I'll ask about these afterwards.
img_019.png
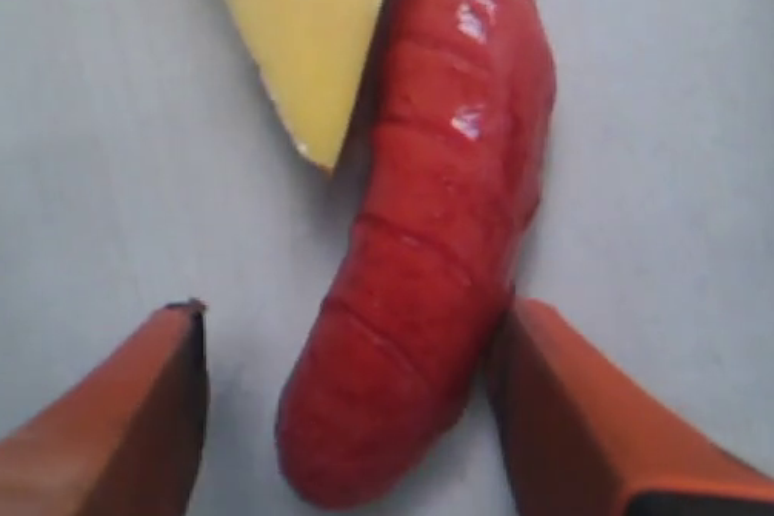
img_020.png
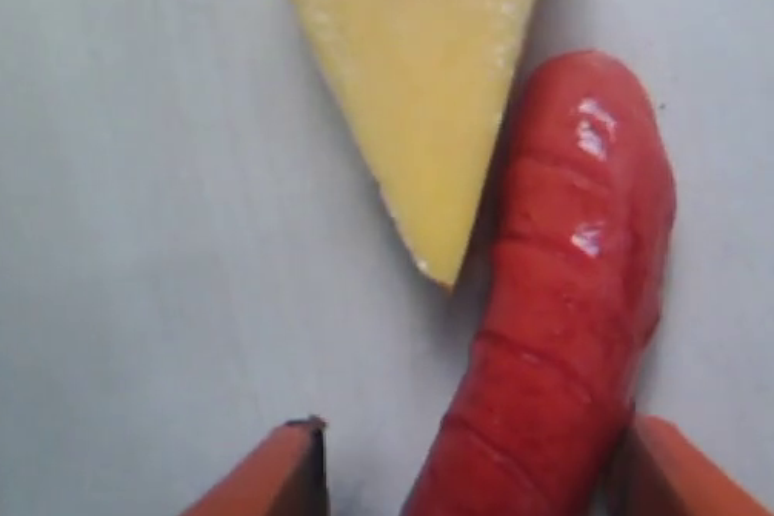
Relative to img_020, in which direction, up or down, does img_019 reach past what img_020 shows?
down
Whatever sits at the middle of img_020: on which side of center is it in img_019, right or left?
left
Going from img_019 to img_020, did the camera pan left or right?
left
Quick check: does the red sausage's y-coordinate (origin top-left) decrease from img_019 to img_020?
no
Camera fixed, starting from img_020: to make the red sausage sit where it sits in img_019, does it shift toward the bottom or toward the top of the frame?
toward the top
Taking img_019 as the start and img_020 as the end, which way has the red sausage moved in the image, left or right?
right
